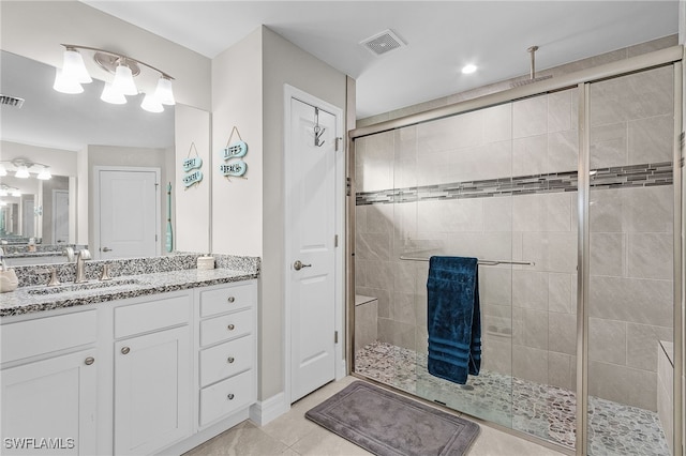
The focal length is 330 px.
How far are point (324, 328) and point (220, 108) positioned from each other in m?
1.82

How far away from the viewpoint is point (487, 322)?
218 centimetres

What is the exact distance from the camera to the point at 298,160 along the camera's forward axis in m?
2.34

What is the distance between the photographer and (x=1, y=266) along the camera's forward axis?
1589 millimetres

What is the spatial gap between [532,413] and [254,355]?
182cm

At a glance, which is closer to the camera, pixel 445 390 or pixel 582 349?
pixel 582 349

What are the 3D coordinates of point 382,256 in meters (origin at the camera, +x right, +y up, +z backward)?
(0.35, -0.25, -2.88)

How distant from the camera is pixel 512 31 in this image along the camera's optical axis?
2.13 m

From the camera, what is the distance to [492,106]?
2107mm

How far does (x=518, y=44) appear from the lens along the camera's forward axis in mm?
2273

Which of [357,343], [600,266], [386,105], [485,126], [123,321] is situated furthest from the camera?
[386,105]

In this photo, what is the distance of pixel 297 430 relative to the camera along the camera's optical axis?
78.8 inches

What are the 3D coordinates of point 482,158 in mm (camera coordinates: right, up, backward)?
(954, 472, -2229)

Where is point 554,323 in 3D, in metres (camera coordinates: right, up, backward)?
(1.40, -0.64, -2.17)

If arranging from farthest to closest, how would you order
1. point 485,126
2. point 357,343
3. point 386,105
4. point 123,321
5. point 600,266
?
point 386,105
point 357,343
point 485,126
point 600,266
point 123,321

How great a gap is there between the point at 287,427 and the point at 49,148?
7.06 feet

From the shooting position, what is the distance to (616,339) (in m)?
1.89

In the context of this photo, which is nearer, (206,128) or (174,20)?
(174,20)

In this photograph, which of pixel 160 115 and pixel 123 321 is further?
pixel 160 115

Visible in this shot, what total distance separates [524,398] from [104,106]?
329cm

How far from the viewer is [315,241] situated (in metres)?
2.48

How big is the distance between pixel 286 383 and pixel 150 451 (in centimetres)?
84

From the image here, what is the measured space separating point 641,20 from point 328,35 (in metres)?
1.94
